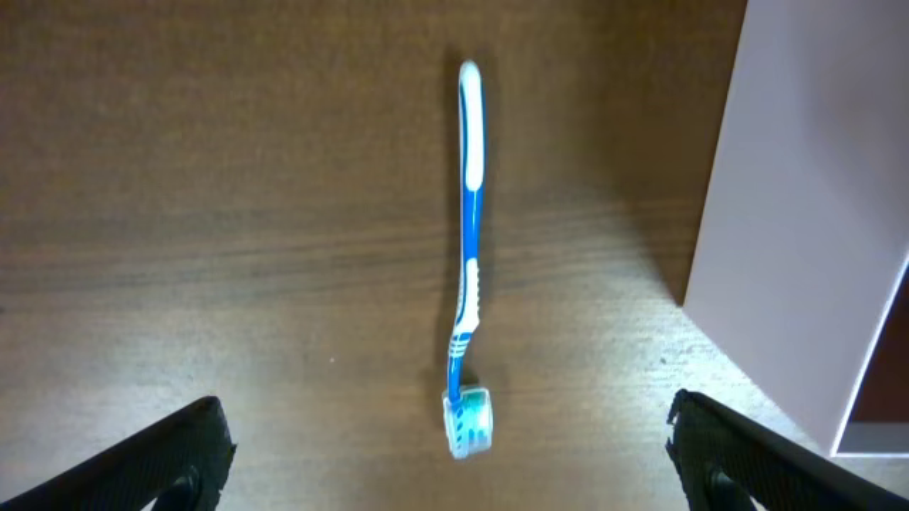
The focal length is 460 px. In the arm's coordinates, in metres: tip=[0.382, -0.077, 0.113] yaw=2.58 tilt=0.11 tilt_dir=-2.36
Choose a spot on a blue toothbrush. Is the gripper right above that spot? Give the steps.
Blue toothbrush: pixel (465, 399)
Going straight down, the gripper lands at: (448, 237)
Offset right in the image ~ 0.009 m
Offset up in the image ~ -0.084 m
Image right, in the arm's axes = (cos(yaw), sin(yaw)) = (cos(2.58), sin(2.58)) = (-0.846, 0.533)
Image up, in the arm's axes = (-sin(yaw), cos(yaw)) = (-0.533, -0.846)
Move = offset right * image right + offset up * image up = 0.009 * (-0.846, 0.533) + (-0.084) * (-0.533, -0.846) = (0.037, 0.076) m
New position = tip + move = (0.382, -0.077) + (0.037, 0.076) = (0.419, -0.001) m
Distance to move = sqrt(0.037**2 + 0.076**2) = 0.085 m
Lined up (within 0.02 m)? 0.085 >= 0.02, so no
